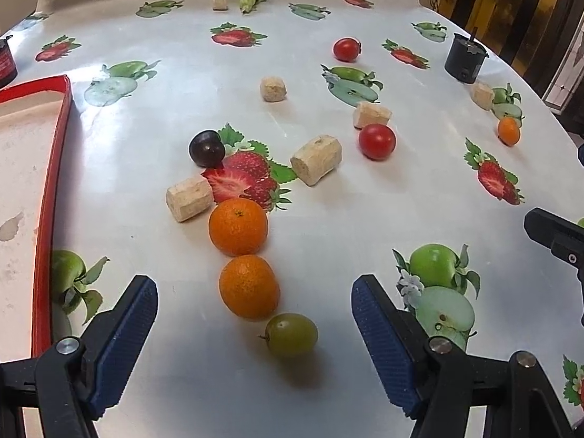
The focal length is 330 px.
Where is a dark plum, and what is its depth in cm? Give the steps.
Location: (207, 148)
Edge pixels: (198, 133), (216, 169)
Apparent span = sqrt((216 - 198)^2 + (169 - 133)^2) = 40 px
Actual span ≈ 3.0 cm
Distance from the camera = focal length * actual span / apparent span = 330 * 3.0 / 40 = 24.8 cm
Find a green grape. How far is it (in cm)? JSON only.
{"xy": [291, 335], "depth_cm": 15.3}
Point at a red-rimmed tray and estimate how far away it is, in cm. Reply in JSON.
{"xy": [52, 186], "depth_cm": 20.4}
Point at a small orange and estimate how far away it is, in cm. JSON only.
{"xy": [508, 130], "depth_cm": 30.3}
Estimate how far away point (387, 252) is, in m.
0.212
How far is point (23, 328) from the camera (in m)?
0.152
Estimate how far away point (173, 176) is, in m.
0.241
